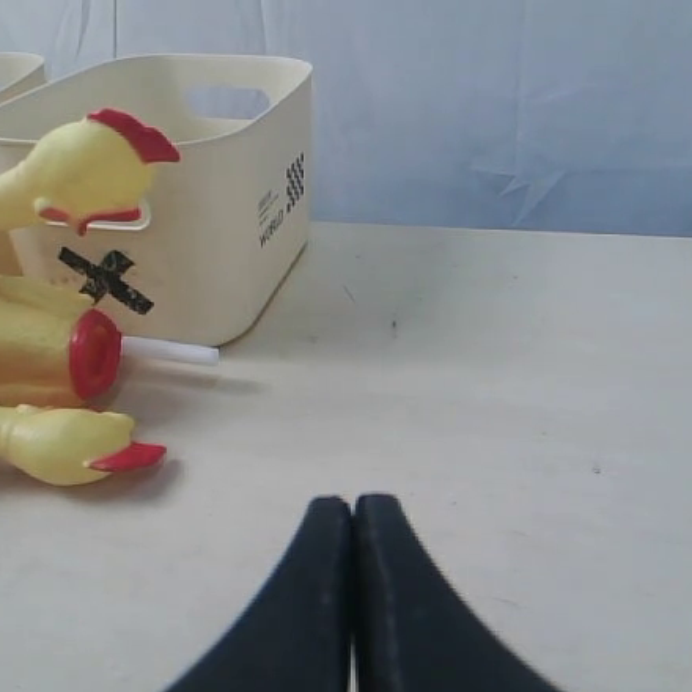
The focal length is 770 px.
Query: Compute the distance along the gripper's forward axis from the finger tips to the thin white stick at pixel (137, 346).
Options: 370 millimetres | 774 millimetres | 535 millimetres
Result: 370 millimetres
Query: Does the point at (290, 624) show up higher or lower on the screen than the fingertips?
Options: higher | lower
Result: lower
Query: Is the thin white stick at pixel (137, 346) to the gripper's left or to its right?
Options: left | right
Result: left
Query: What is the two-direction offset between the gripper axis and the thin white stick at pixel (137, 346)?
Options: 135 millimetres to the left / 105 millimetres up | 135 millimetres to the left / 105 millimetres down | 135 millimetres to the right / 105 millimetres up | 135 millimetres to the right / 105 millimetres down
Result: 135 millimetres to the left / 105 millimetres down
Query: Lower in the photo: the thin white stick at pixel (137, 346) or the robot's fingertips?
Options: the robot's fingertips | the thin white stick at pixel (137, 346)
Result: the robot's fingertips
